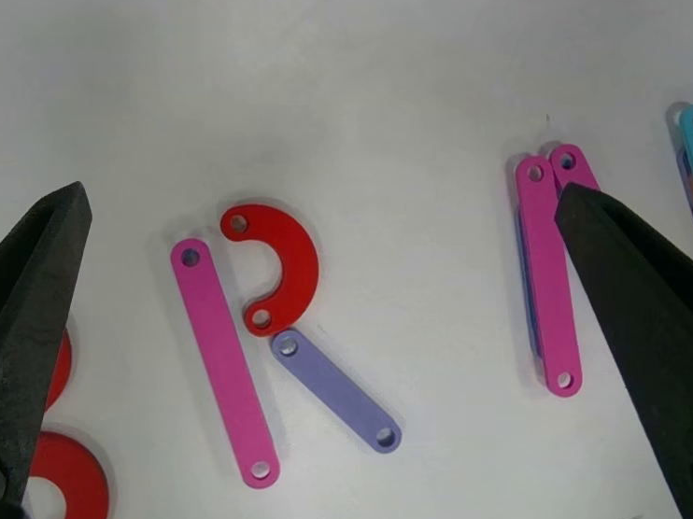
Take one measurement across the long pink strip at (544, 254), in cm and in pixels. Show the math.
Real size ~ 13.0 cm
Endpoints: (531, 156), (563, 396)
Size in pixels = sqrt((563 - 531)**2 + (396 - 156)**2) = 242 px
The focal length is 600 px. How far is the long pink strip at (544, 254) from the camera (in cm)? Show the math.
Distance from the camera = focal length * real size / size in pixels = 600 * 13.0 / 242 = 32.2 cm
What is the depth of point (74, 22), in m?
0.31
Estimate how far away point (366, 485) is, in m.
0.32
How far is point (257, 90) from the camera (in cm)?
32.0
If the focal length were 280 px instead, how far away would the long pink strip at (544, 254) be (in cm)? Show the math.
Distance from the camera = focal length * real size / size in pixels = 280 * 13.0 / 242 = 15.0 cm
